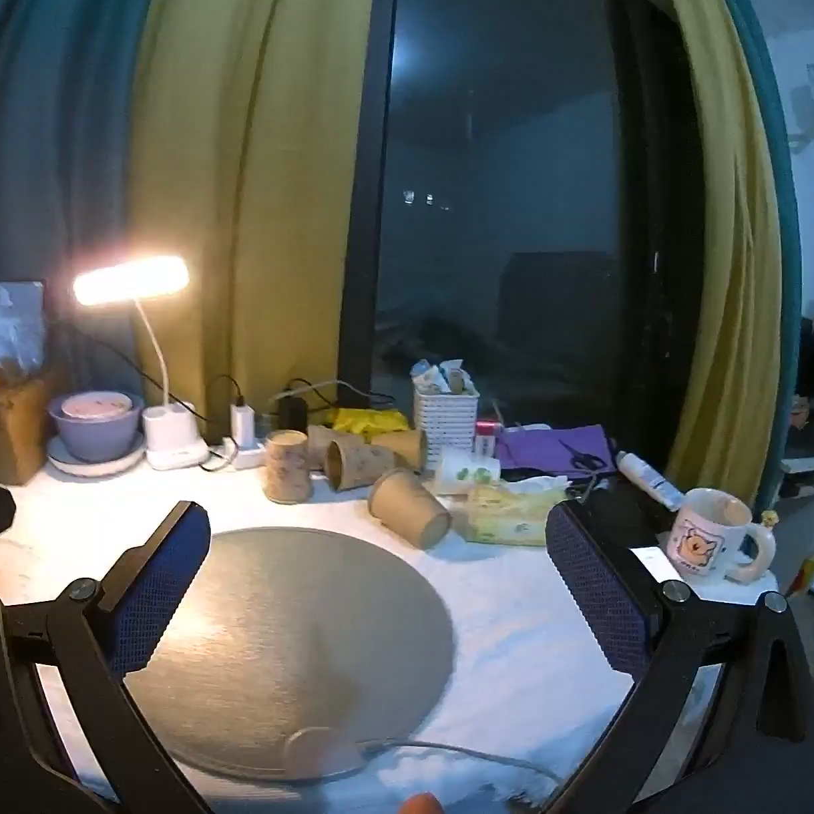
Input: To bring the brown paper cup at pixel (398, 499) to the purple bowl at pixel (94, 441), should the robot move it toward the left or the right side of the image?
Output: Left.
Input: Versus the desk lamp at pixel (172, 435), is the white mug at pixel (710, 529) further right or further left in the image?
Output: Right.
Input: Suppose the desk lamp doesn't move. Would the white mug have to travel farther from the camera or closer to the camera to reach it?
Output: Farther.
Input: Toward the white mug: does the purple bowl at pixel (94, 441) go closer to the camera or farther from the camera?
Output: Closer.
